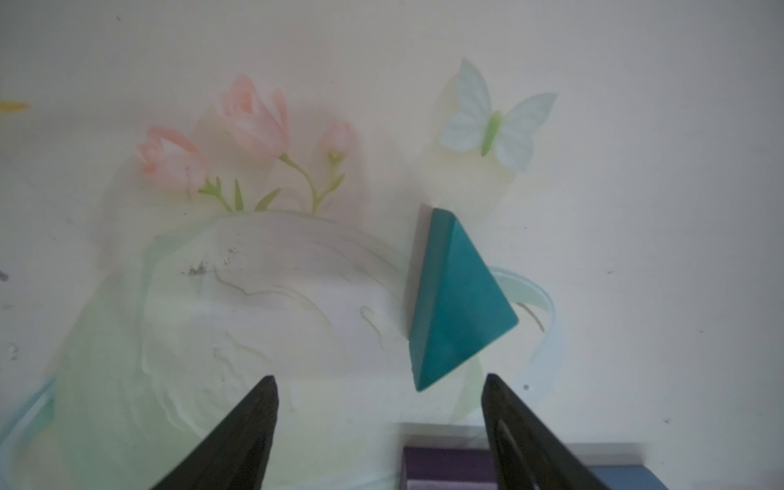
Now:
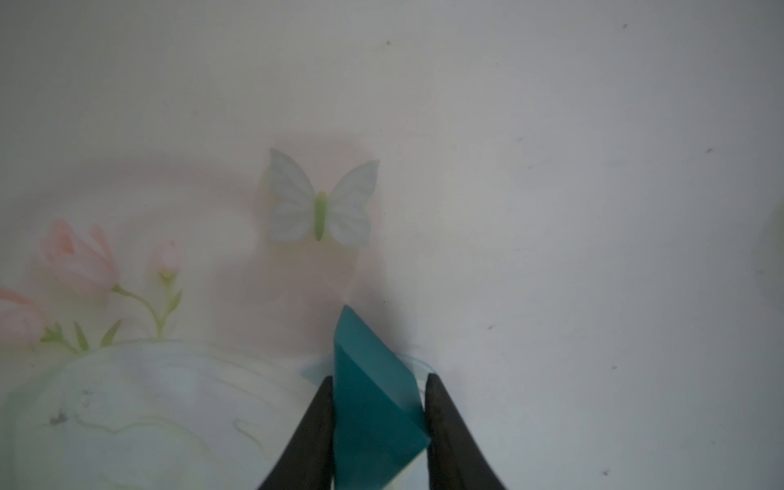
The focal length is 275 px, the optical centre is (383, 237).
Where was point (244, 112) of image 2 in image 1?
[446, 15]
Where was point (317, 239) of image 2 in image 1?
[481, 155]
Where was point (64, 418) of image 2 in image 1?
[203, 270]
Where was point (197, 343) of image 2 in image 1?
[346, 227]
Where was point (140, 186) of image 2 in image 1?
[330, 62]
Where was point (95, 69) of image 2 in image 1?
out of view
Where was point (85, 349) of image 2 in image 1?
[239, 209]
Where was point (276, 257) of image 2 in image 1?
[439, 164]
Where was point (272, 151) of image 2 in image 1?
[462, 60]
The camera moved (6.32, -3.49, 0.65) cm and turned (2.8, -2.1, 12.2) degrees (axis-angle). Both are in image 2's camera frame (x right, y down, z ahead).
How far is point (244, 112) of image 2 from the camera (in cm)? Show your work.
Same point in image 1: (446, 15)
Lens distortion: small, but non-square pixels can throw off triangulation
Depth ~ 10.3 cm
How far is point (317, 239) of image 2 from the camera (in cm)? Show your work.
Same point in image 1: (481, 155)
Lens distortion: small
Without the rotation = (481, 155) rotated by (-2.8, 2.1, -12.2) degrees = (473, 149)
Parallax in x = 473 - 317 = 156 px
Pixels from centre = 473 - 383 = 90 px
Depth = (focal length * move right - pixels from centre * move ahead) / parallax = (275 * 6.32 - 90 * 0.65) / 156 = (1738 - 58.5) / 156 = 1679.5 / 156 = 10.8 cm
